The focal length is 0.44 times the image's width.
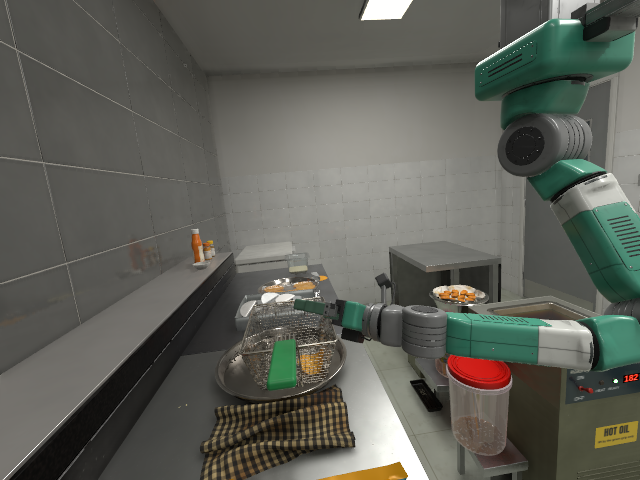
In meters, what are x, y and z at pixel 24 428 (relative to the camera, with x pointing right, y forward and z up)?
(-0.498, 0.494, -0.318)

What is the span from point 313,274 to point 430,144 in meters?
2.40

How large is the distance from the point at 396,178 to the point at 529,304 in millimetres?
2158

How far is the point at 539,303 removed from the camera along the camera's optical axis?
1392 mm

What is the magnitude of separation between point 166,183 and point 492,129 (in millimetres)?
3408

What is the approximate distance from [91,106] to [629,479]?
238.6cm

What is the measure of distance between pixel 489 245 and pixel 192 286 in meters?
3.46

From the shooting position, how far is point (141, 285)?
1.32 m

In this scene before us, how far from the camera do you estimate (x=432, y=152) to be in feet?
10.81

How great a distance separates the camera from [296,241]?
3.29 m

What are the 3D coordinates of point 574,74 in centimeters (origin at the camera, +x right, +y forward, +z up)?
(43.4, 49.9, 28.2)

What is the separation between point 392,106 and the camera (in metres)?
3.17

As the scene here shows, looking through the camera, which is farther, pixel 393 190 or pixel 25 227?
pixel 393 190

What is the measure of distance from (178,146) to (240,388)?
172.7cm

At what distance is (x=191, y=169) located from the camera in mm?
2182

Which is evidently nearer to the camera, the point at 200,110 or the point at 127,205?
the point at 127,205

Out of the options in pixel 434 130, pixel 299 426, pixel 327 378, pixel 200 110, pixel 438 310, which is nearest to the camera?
pixel 438 310

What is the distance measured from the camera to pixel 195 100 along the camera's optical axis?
2475 millimetres

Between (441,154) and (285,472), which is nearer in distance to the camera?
(285,472)

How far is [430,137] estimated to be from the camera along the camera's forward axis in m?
3.27

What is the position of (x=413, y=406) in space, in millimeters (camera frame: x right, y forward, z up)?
(580, 1819, -1033)

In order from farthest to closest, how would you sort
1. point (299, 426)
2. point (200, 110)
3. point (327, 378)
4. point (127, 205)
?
1. point (200, 110)
2. point (127, 205)
3. point (327, 378)
4. point (299, 426)

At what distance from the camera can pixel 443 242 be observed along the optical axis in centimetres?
241.8
